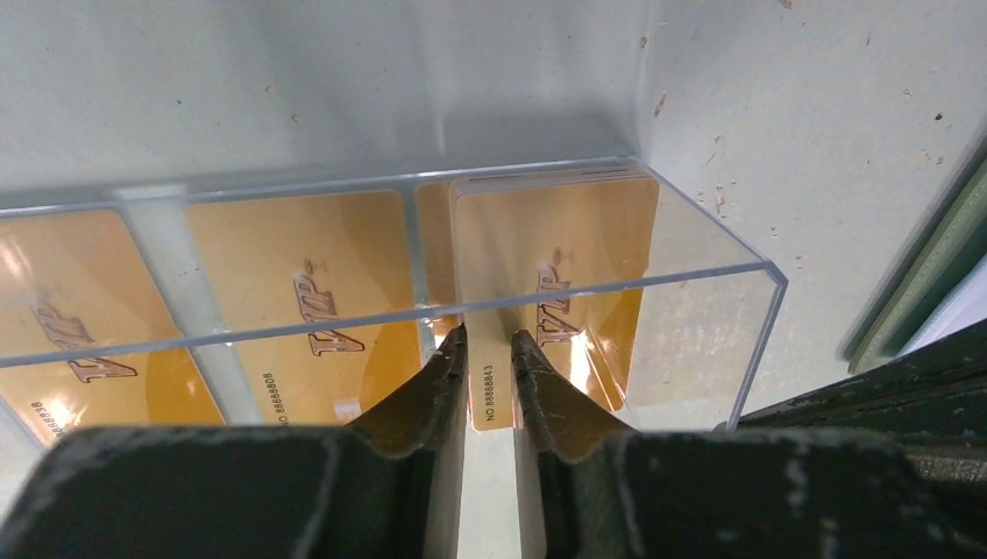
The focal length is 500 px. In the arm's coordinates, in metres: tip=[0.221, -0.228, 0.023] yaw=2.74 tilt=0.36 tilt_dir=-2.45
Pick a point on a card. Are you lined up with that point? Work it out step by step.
Card: at (80, 297)
Where the gripper would land: (491, 344)
Offset right in the picture ~ -0.106 m
Offset up in the picture ~ 0.025 m
Picture right, in the arm's axes = (cos(yaw), sin(yaw)) = (cos(2.74), sin(2.74)) = (-0.920, 0.391)
Picture up, in the arm's axes = (-sin(yaw), cos(yaw)) = (-0.391, -0.920)
Move = offset right * picture right + offset up * picture up = -0.106 * (-0.920, 0.391) + 0.025 * (-0.391, -0.920) = (0.088, -0.064) m
Target = tip + move = (0.221, -0.228) + (0.088, -0.064) = (0.309, -0.292) m
Length of the move = sqrt(0.088**2 + (-0.064)**2) = 0.109 m
Lined up (within 0.02 m)? 0.109 >= 0.02, so no
